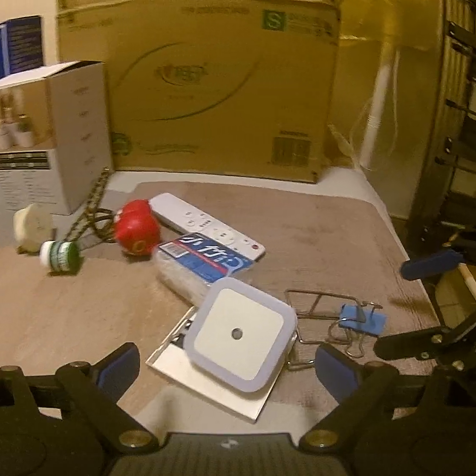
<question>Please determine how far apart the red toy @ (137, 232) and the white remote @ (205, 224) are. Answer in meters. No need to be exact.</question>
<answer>0.08 m</answer>
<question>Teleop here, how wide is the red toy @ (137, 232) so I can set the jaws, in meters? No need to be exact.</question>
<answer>0.05 m</answer>
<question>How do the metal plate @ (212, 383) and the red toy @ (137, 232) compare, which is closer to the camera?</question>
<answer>The metal plate</answer>
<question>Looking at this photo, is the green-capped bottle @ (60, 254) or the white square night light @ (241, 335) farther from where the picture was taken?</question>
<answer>The green-capped bottle</answer>
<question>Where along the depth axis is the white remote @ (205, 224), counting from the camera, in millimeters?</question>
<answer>338 mm</answer>
